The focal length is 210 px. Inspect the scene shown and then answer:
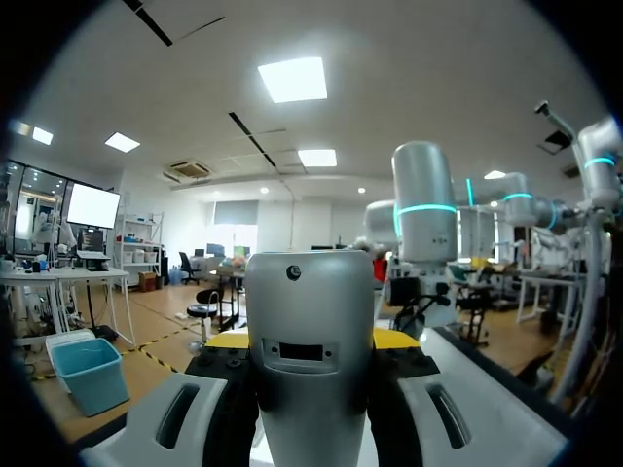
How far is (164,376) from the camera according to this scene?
0.991m

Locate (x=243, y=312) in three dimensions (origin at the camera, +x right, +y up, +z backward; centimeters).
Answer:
(-111.5, -110.6, -289.6)

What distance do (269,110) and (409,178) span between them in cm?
238.2

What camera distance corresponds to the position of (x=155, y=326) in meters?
1.779

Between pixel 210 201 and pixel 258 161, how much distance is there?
292.2cm

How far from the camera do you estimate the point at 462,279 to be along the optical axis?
195.9cm

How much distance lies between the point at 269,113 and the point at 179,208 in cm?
407.4

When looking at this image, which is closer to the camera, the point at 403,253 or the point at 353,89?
the point at 403,253

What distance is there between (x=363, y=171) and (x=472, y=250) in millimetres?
3111

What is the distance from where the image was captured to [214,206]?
17.975 ft

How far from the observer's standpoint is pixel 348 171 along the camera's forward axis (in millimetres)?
3913

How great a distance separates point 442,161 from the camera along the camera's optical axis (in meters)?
0.260

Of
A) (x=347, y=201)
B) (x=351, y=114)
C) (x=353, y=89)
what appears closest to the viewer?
(x=353, y=89)

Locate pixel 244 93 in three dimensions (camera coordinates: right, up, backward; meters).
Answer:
(-0.762, 1.564, -1.686)

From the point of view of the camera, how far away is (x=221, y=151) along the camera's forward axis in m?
2.956

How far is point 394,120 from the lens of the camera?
2.099 metres

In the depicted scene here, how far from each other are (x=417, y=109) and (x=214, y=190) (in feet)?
15.437

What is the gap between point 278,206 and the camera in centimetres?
529.5

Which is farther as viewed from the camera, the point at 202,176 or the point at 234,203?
the point at 234,203

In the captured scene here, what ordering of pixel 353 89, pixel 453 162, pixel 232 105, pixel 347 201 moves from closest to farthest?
pixel 353 89 → pixel 232 105 → pixel 453 162 → pixel 347 201

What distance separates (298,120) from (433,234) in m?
2.542

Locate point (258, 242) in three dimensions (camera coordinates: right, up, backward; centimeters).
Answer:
(-152.4, -5.2, -527.5)

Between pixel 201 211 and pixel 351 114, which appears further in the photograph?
pixel 201 211
